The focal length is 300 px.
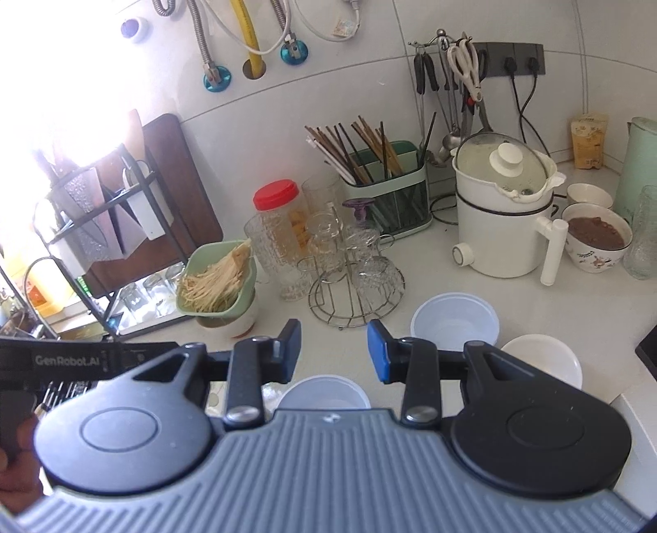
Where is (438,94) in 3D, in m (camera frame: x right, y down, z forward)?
(0.215, -0.319, 0.530)

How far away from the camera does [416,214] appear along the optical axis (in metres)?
0.61

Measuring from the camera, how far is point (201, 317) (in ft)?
1.52

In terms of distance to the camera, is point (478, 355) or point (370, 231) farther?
point (370, 231)

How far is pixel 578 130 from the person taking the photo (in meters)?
0.61

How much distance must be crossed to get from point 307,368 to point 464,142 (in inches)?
17.44

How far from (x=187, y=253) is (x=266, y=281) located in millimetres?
183

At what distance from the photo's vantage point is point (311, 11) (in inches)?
17.33

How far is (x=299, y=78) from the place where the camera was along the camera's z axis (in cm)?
52.1

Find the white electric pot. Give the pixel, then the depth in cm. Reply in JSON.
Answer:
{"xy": [503, 229], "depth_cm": 39.6}

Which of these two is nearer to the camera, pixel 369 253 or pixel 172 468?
pixel 172 468

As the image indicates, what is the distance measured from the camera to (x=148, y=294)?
59.9 cm

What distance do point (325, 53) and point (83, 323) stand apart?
3.166ft

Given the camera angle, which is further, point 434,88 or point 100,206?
point 434,88

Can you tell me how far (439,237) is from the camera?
1.930 feet

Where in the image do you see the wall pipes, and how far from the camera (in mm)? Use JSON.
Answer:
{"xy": [250, 37], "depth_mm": 412}

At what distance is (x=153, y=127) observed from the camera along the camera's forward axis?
0.48m

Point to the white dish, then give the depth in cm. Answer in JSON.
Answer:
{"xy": [541, 359], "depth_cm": 29.9}

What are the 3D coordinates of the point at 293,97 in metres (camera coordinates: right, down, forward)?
(-0.077, -0.304, 0.538)

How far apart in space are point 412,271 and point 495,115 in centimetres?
45.7
